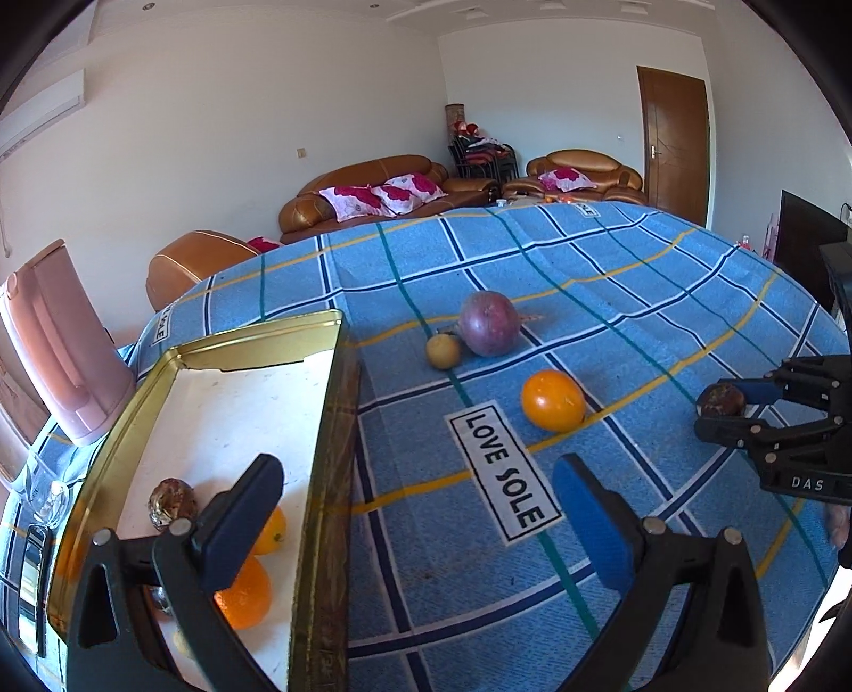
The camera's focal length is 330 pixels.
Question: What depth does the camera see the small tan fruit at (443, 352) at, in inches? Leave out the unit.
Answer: 9.4

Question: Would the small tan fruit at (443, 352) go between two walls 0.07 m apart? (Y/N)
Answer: Y

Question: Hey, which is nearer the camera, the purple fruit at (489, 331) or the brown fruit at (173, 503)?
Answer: brown fruit

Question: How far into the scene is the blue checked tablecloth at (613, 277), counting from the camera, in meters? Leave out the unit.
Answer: 0.323

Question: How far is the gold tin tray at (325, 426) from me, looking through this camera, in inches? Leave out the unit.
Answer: 6.1

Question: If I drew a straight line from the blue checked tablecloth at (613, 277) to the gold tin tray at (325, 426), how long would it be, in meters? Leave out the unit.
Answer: 0.349

